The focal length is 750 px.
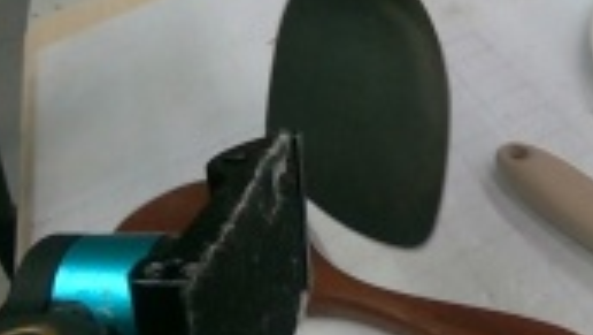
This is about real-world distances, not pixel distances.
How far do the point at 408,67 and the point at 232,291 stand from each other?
11.3cm

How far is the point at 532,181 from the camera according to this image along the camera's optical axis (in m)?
0.277

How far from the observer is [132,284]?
75 millimetres

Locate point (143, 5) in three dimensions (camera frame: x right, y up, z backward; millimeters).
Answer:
(-105, 115, -562)

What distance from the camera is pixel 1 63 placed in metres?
2.254

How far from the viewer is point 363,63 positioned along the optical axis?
19.2 centimetres

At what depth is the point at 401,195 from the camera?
19.3 cm

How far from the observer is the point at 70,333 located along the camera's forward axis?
0.235 ft

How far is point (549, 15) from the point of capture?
38.0 centimetres

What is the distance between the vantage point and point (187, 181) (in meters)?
0.382

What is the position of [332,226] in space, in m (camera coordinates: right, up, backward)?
(0.016, -0.025, -0.320)

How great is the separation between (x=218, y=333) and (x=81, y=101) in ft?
1.385

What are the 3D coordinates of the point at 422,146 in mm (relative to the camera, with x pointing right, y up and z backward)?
(32, 5, -186)

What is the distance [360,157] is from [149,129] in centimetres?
25.0

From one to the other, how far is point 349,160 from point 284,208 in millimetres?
104

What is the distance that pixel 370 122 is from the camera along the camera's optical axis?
0.195 meters
